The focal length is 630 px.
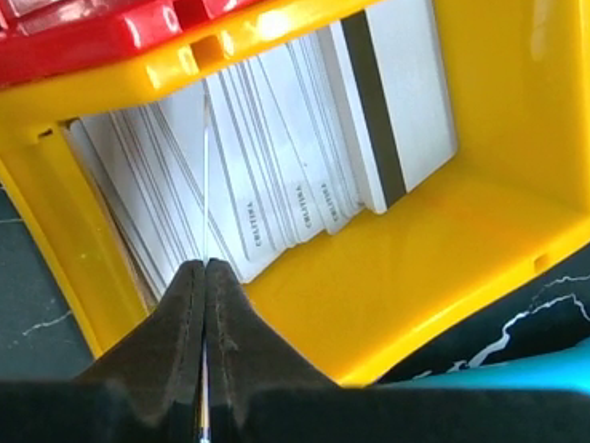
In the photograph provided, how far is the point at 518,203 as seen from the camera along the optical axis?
239 mm

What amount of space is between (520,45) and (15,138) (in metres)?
0.162

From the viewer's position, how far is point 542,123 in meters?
0.224

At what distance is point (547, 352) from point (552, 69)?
0.214 meters

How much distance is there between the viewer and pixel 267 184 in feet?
0.751

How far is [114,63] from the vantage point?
134 mm

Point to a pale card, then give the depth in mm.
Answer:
(208,176), 216 mm

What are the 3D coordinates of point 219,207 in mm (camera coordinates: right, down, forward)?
(-27, -5, 223)

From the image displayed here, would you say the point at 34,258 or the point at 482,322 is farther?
the point at 482,322

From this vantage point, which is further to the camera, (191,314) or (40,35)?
(40,35)

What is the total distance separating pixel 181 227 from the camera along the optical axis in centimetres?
21.8

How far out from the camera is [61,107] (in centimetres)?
14.5

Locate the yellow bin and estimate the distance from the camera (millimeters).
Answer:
(531, 72), 217 millimeters

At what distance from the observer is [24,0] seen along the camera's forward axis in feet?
0.597

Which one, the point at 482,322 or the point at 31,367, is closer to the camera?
the point at 31,367

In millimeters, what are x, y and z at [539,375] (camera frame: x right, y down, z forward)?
(121, 77, 336)

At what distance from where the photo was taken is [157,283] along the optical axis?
221 millimetres

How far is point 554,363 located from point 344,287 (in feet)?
0.563

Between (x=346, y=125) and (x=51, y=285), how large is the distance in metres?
0.122
